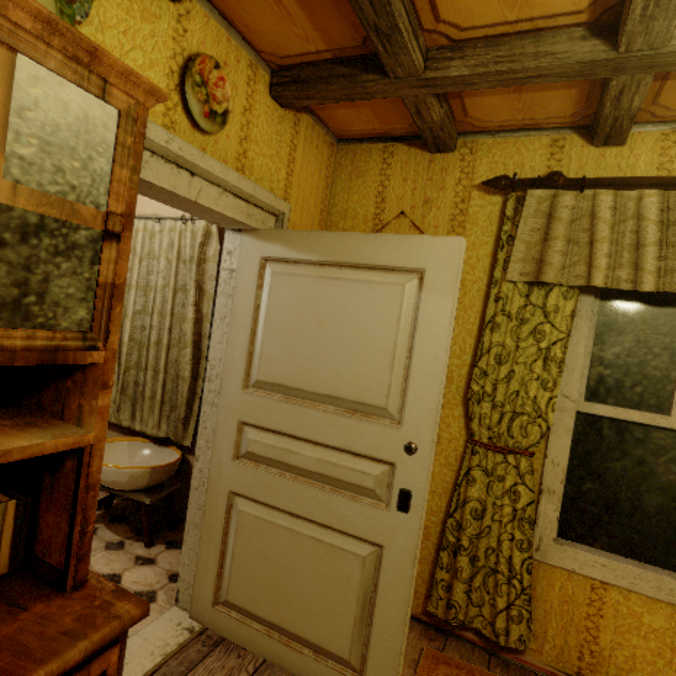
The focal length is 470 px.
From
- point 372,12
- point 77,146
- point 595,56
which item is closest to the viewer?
point 77,146

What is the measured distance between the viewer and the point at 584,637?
8.37ft

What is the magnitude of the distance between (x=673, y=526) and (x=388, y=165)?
250 cm

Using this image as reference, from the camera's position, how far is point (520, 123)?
2.64m

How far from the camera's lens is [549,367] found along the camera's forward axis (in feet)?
8.30

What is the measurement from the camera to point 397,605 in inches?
80.3

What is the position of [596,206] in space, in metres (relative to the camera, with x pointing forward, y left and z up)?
(2.41, -1.26, 0.65)

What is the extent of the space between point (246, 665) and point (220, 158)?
241 centimetres

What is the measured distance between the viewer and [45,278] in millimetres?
919

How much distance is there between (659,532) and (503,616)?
894mm

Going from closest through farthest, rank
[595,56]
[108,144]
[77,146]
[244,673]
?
[77,146], [108,144], [595,56], [244,673]

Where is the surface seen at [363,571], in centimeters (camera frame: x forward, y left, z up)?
(210, -10, -103)

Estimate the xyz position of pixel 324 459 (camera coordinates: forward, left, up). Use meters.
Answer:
(2.18, 0.08, -0.56)

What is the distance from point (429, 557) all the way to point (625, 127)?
8.21 ft

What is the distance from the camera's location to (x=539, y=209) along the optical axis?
8.25ft

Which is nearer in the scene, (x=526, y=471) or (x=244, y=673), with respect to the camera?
(x=244, y=673)

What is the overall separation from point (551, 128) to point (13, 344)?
110 inches

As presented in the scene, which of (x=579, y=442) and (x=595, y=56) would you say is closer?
(x=595, y=56)

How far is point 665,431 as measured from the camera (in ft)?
8.29

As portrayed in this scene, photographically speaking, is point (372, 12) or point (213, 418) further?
point (213, 418)

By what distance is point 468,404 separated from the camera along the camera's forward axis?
2788mm

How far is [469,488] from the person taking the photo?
266 cm

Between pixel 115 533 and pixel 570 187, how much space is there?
3.62m
